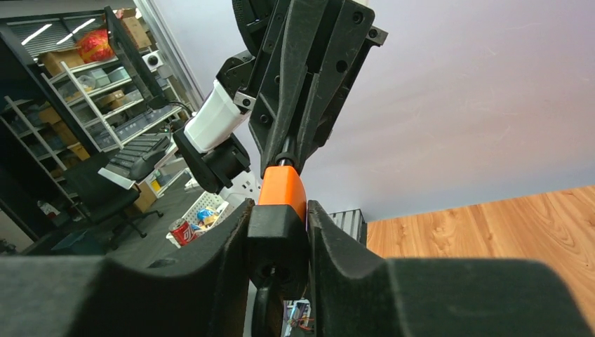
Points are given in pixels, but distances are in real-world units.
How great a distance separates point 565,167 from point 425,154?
292 mm

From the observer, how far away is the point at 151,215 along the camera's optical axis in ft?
12.324

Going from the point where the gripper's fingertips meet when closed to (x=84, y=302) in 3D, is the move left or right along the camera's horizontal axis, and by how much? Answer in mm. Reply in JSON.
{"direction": "left", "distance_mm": 16}

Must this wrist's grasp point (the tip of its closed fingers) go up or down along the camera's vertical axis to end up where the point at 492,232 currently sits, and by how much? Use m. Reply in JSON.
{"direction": "down", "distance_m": 0.117}

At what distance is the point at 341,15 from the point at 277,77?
0.184 ft

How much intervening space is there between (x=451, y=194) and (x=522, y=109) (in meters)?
0.247

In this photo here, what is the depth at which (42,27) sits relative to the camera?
3.830m

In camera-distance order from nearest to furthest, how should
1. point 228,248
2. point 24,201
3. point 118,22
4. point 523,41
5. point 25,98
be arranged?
1. point 228,248
2. point 523,41
3. point 118,22
4. point 24,201
5. point 25,98

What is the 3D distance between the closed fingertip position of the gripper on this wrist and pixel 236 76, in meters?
0.222

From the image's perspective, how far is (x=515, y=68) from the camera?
59.6 centimetres

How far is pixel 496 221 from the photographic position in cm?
63.6

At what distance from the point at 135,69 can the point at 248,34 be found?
1.769 ft

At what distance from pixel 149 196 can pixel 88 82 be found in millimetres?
1629

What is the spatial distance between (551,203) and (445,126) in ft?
0.863

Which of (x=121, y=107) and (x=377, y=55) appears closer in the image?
(x=377, y=55)

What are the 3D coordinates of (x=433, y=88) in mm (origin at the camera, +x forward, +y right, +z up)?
(653, 303, 171)

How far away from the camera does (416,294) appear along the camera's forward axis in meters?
0.032

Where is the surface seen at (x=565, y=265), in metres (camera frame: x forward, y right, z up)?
(0.503, 0.456, -0.166)

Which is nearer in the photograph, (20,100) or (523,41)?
(523,41)

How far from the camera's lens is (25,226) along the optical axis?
3.439 metres

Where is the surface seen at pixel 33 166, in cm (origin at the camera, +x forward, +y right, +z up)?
(391.5, -342.3, -0.1)

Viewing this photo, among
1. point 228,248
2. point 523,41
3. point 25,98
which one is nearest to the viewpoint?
point 228,248

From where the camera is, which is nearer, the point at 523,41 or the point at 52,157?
the point at 523,41

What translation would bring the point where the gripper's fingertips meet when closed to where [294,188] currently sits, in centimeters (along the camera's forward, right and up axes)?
(-1.7, 0.6, 1.0)

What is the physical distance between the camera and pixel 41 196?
3.858 meters

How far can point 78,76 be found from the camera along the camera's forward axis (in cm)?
371.6

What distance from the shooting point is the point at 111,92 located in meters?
4.134
